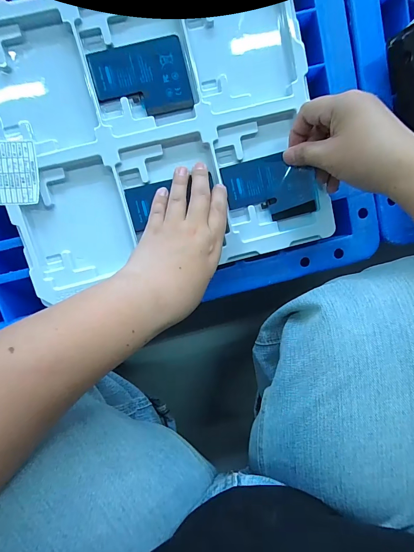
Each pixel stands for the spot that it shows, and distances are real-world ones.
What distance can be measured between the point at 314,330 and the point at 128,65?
0.302 m

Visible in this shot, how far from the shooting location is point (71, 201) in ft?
1.047

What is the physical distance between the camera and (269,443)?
298 millimetres

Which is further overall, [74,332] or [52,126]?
[52,126]

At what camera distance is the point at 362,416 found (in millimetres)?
235

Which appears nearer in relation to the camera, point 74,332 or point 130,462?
point 74,332

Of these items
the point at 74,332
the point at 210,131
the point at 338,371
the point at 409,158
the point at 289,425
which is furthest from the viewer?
the point at 210,131

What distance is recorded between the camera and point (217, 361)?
522 millimetres

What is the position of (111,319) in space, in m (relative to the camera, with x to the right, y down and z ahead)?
(-0.060, 0.027, 0.197)

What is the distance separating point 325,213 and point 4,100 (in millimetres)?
332

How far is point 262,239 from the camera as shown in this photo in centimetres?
33.2

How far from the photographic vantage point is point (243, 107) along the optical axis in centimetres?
31.3

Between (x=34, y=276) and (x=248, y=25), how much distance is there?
12.86 inches

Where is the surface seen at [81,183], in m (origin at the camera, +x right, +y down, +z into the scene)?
(-0.126, -0.093, 0.315)

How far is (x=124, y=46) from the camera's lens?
0.297 m

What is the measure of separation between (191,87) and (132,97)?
0.058 metres

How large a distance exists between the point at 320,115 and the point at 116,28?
0.206 meters

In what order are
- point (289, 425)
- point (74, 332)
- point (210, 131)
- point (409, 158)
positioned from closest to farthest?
point (74, 332), point (409, 158), point (289, 425), point (210, 131)

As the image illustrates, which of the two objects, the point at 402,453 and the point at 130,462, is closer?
the point at 402,453

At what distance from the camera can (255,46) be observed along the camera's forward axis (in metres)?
0.313

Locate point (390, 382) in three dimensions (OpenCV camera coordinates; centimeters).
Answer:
(13.4, 7.8, 23.0)

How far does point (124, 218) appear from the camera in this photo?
319 mm

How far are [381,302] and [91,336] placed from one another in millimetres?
217
